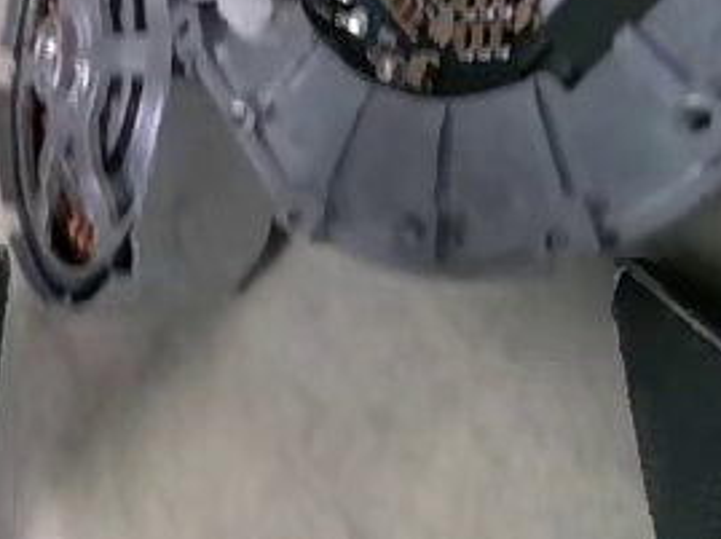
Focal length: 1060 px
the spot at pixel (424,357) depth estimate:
6in.
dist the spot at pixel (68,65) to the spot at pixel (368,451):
3in.
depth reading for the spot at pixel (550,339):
5in.
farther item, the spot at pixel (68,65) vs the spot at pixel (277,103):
The spot at pixel (68,65).
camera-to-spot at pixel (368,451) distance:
6in.
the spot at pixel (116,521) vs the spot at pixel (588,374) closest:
The spot at pixel (588,374).
